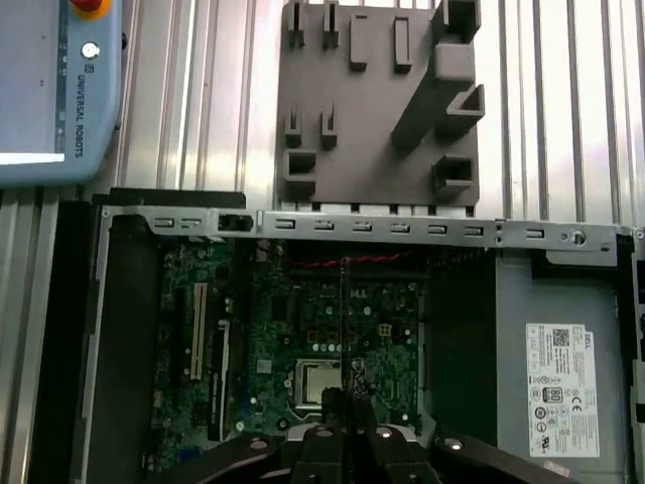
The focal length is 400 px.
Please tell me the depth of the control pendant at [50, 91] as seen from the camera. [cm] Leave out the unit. 37.1
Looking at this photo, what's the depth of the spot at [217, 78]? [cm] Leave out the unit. 41.5
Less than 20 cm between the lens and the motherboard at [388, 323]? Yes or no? No
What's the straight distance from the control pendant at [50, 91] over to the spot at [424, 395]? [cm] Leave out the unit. 45.8
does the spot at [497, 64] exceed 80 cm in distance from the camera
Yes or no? No
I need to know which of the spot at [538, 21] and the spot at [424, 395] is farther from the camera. spot at [538, 21]
